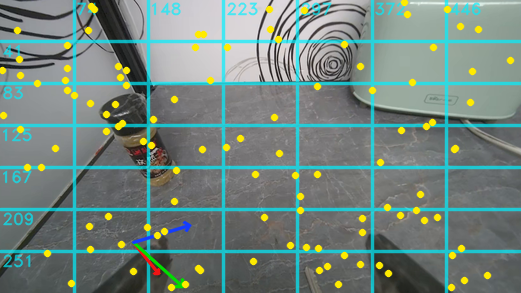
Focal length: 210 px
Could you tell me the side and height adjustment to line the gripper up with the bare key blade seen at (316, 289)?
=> Right 1.6 inches / down 4.3 inches.
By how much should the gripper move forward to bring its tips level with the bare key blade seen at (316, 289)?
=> About 1.5 inches.
